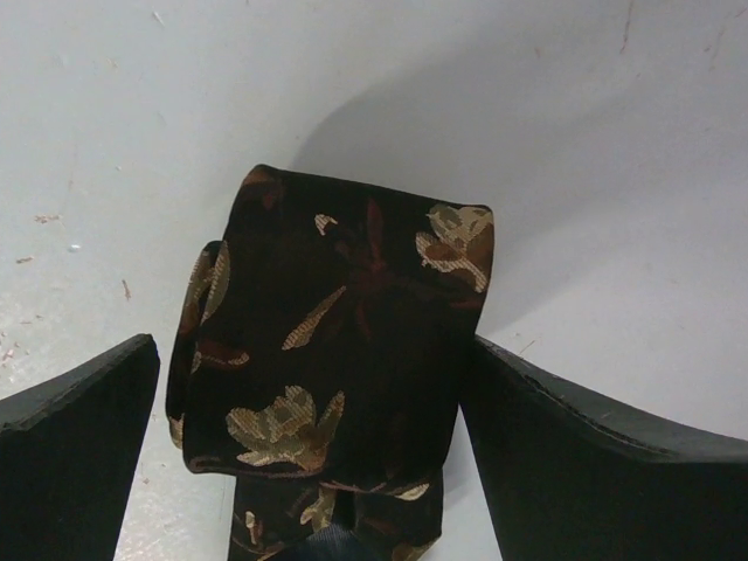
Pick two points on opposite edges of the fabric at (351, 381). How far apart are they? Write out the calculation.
Physical size ≈ 6.8 cm
Endpoints: (175, 348), (457, 402)
Apparent size = √((457 − 175)² + (402 − 348)²) = 287 px
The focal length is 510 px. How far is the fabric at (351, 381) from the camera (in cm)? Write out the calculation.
Distance from the camera = focal length × physical size / apparent size = 510 × 6.8 / 287 = 12.1 cm
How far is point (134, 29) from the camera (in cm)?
15.2
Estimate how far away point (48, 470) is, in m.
0.087
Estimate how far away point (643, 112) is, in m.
0.158
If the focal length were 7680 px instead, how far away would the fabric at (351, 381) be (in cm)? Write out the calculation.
Distance from the camera = focal length × physical size / apparent size = 7680 × 6.8 / 287 = 182.0 cm
